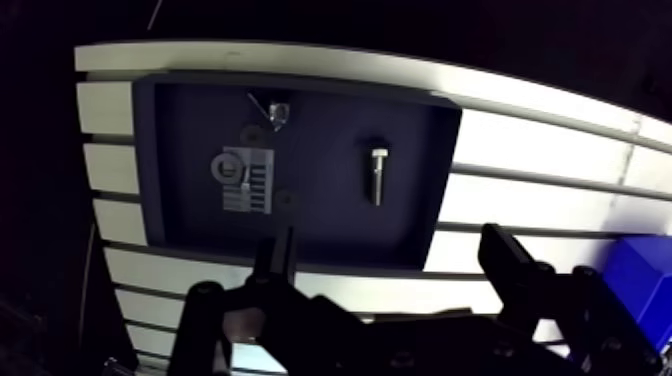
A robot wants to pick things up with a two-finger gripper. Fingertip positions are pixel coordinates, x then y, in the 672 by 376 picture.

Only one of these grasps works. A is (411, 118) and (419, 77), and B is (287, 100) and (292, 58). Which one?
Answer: B

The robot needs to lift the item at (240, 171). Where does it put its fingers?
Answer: [[273, 93], [277, 63]]

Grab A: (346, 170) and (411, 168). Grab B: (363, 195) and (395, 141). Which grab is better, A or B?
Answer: A

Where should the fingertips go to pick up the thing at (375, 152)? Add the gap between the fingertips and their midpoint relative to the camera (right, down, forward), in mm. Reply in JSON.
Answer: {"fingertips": [[353, 170], [400, 175]], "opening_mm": 33, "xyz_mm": [38, -13, 263]}

